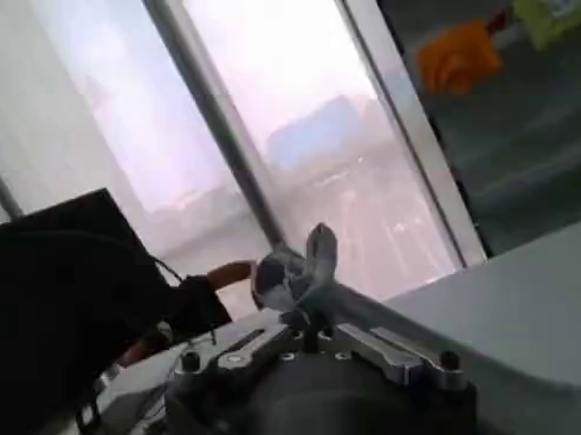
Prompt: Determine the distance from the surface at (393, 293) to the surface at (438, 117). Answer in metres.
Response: 0.807 metres

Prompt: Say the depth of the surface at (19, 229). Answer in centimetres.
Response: 68.3 centimetres

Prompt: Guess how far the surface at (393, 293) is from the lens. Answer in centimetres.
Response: 179.2 centimetres

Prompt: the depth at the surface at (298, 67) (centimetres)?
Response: 163.5 centimetres

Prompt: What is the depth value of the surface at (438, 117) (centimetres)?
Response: 140.9 centimetres

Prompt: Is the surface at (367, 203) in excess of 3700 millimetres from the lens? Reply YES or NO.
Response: NO

